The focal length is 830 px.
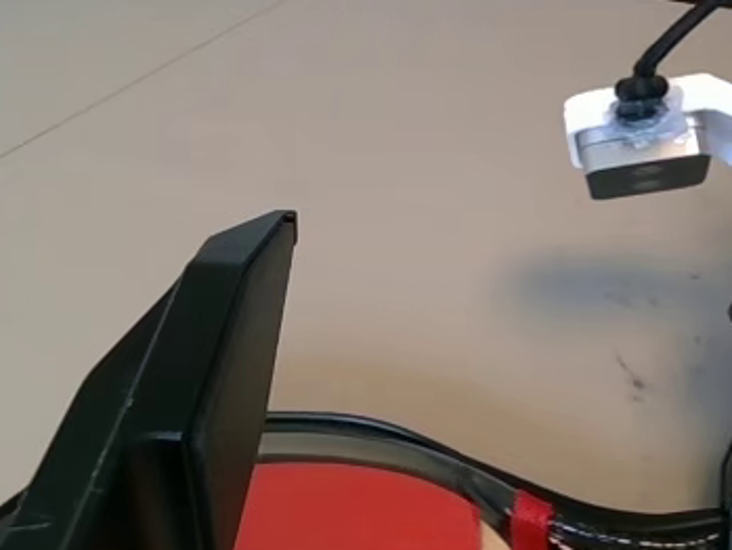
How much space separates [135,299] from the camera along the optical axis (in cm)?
37.5

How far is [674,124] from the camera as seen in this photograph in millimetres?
274

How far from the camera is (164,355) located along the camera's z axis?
9.0 centimetres

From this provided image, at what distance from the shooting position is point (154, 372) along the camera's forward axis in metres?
0.088

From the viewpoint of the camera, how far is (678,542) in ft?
0.820

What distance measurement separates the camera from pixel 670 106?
0.897ft

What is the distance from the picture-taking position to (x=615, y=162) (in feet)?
0.930

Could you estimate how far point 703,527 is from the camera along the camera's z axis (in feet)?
0.822
